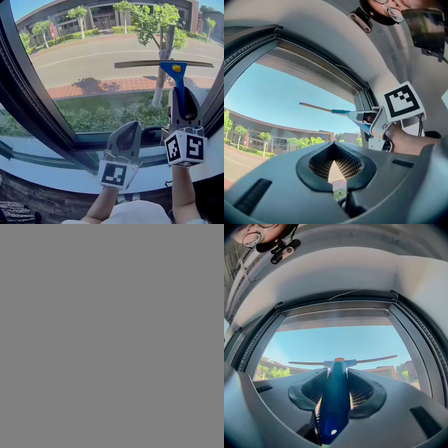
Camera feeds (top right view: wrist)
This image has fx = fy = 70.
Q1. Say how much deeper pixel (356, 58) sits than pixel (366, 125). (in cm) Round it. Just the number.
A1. 25

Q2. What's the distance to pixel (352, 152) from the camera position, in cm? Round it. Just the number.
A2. 7

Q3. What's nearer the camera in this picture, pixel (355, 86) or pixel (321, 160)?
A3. pixel (321, 160)

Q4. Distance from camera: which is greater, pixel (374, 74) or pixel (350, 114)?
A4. pixel (374, 74)

